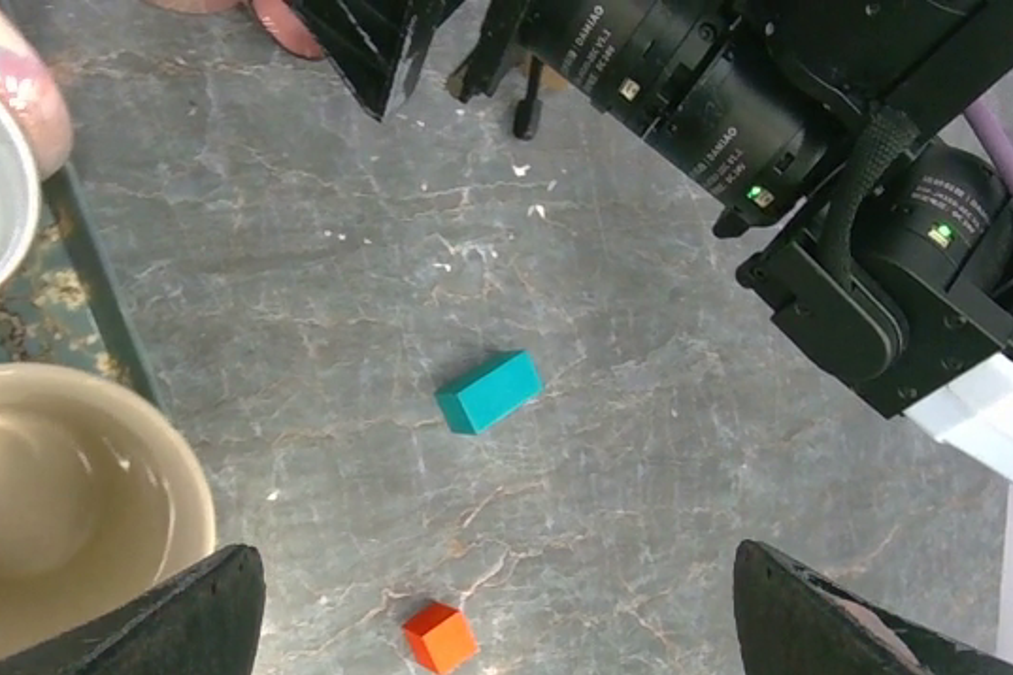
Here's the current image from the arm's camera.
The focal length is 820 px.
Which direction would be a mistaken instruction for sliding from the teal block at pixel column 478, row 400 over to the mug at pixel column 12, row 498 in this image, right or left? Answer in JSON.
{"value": "right"}
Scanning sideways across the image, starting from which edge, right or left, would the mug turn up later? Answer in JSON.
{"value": "right"}
